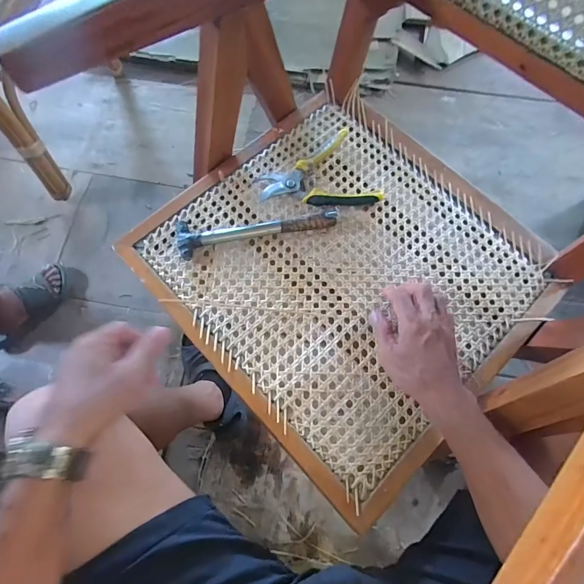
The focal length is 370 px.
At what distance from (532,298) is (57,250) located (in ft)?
3.683

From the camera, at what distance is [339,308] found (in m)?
0.513

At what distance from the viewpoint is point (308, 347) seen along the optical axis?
0.493 m

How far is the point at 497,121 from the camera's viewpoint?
4.023ft

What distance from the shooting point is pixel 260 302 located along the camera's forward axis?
51.2 centimetres

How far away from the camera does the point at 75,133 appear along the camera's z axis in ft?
3.770

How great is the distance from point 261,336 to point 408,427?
218mm

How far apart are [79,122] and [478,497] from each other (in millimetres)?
1406

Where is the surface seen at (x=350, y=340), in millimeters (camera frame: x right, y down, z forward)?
(79, 65, 497)

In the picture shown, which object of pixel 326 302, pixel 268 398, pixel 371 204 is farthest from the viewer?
pixel 371 204

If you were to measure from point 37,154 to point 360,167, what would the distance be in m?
0.846

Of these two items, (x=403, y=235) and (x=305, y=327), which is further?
(x=403, y=235)

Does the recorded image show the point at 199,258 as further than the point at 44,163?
No

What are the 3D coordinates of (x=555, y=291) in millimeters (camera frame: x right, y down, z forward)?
(376, -1, 527)

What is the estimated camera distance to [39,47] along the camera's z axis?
1.060 feet

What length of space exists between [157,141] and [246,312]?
0.871 meters

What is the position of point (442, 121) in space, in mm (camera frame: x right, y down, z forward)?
(480, -547, 1182)

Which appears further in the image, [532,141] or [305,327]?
[532,141]

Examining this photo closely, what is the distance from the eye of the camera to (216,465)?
0.864 metres

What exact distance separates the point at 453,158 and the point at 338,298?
88.1 centimetres

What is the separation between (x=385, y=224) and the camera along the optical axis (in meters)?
0.560

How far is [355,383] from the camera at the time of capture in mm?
476

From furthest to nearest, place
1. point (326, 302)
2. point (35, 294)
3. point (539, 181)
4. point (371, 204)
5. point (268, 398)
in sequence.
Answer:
1. point (539, 181)
2. point (35, 294)
3. point (371, 204)
4. point (326, 302)
5. point (268, 398)
